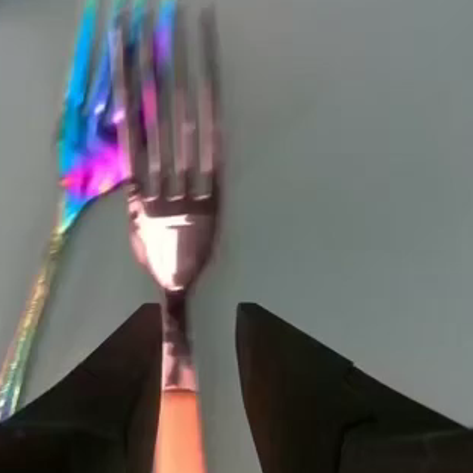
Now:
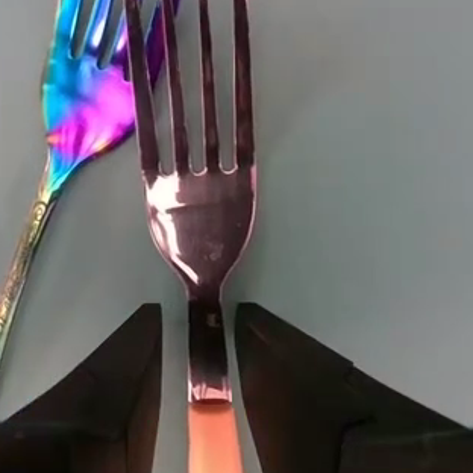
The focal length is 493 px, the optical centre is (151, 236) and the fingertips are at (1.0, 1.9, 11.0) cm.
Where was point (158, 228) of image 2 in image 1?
[138, 242]
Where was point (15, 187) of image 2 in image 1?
[36, 222]
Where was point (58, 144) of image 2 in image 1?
[69, 187]
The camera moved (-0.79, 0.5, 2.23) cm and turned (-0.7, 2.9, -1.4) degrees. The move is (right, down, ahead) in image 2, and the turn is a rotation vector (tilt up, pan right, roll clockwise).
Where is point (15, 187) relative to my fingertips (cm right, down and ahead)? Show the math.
In image 1: (36, 222)
Lens distortion: small
Without the rotation = (36, 222) rotated by (0.7, -2.9, 1.4) degrees = (10, 213)
Parallax in y = 213 - 187 = 26 px
Pixels from centre = 213 - 236 = -23 px
Depth = (focal length × move down - pixels from centre × move ahead) / parallax = (493 × 0.5 - (-23) × 2.23) / 26 = (246.5 - (-51.29)) / 26 = 297.79 / 26 = 11.5 cm
Right of the camera = (x - centre x) × depth / focal length = (15 - 151) × 11.5 / 493 = -3.2 cm
Down from the camera = (y - centre y) × depth / focal length = (187 - 236) × 11.5 / 493 = -1.1 cm
From the fingertips = (right, down, depth) - fingertips = (-3.2, -1.1, 11.5) - (1.0, 1.9, 11.0) = (-4.2, -3.0, 0.5) cm
Between the fingers? no
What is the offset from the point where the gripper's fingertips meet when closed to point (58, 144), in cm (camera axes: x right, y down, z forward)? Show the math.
In image 1: (69, 187)
Lens distortion: small
Without the rotation = (69, 187) rotated by (0.7, -2.9, 1.4) degrees = (44, 178)
Parallax in y = 178 - 144 = 34 px
Pixels from centre = 178 - 236 = -58 px
Depth = (focal length × move down - pixels from centre × move ahead) / parallax = (493 × 0.5 - (-58) × 2.23) / 34 = (246.5 - (-129.34)) / 34 = 375.84 / 34 = 11.1 cm
Right of the camera = (x - centre x) × depth / focal length = (58 - 151) × 11.1 / 493 = -2.1 cm
Down from the camera = (y - centre y) × depth / focal length = (144 - 236) × 11.1 / 493 = -2.1 cm
From the fingertips = (right, down, depth) - fingertips = (-2.1, -2.1, 11.1) - (1.0, 1.9, 11.0) = (-3.1, -4.0, 0.1) cm
Between the fingers? no
